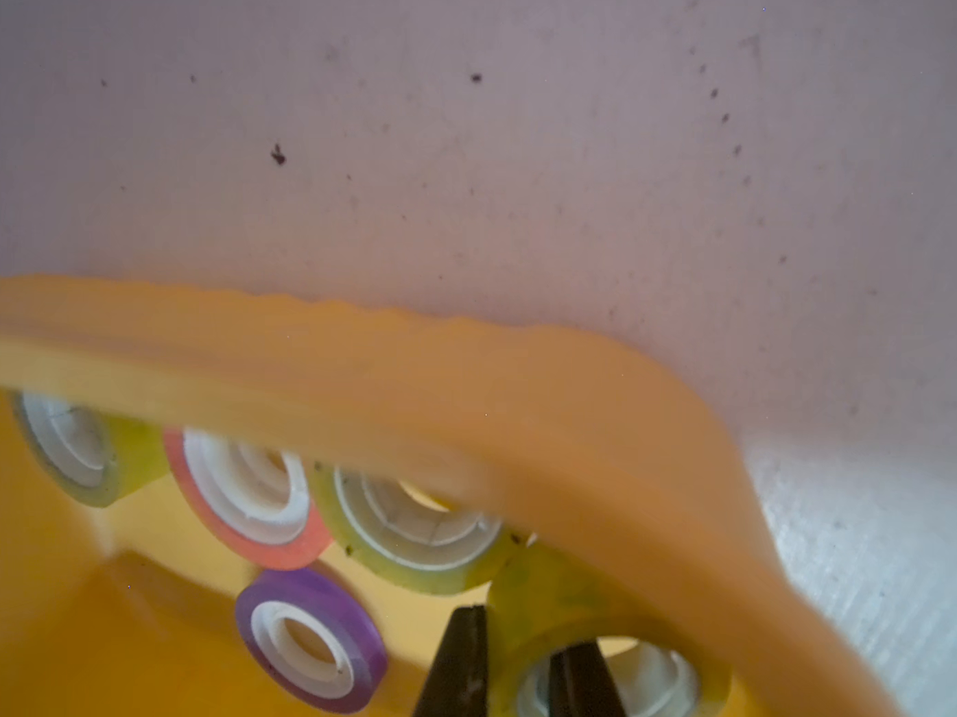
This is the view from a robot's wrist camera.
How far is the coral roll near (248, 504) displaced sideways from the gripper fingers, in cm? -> left: 7.9 cm
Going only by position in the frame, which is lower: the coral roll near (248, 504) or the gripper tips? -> the gripper tips
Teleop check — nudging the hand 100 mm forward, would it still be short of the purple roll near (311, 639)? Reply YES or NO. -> NO
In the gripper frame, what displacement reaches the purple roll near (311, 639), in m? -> left: 0.078 m, down: 0.063 m, forward: 0.043 m
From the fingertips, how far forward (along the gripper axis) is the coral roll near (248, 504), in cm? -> 3.5 cm
